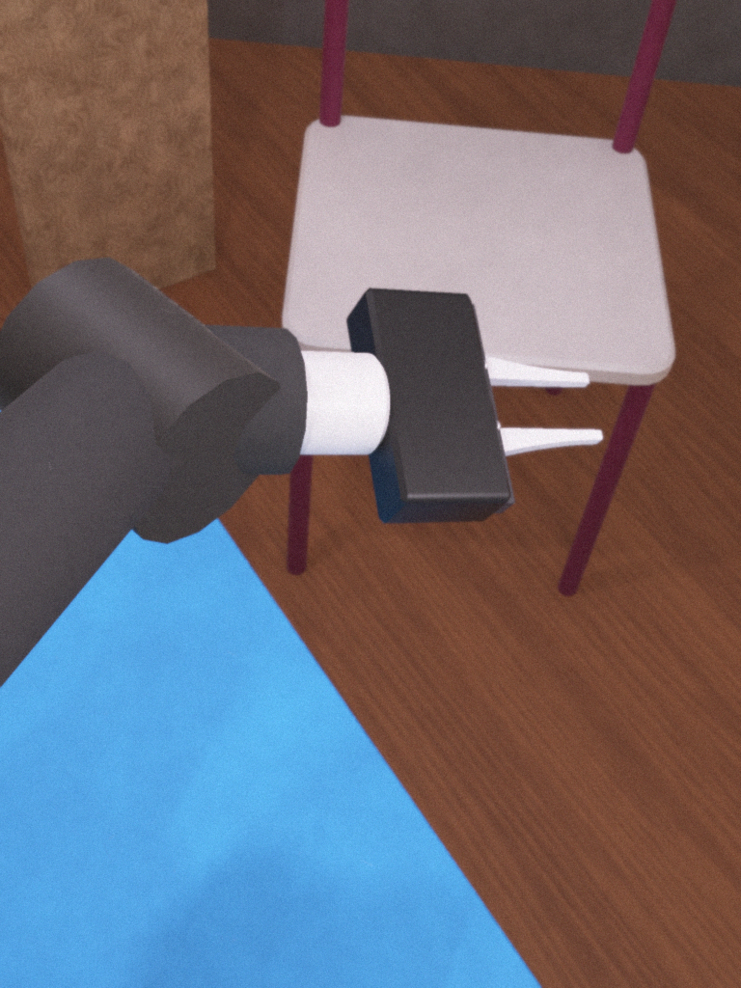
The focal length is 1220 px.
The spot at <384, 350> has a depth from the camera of 59.9 cm.
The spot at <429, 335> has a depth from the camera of 61.2 cm.
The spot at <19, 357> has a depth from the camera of 53.3 cm.
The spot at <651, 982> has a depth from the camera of 138.1 cm.
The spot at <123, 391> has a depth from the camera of 49.7 cm.
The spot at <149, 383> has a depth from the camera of 50.8 cm.
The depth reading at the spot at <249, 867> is 74.9 cm.
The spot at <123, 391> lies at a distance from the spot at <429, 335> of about 17.8 cm.
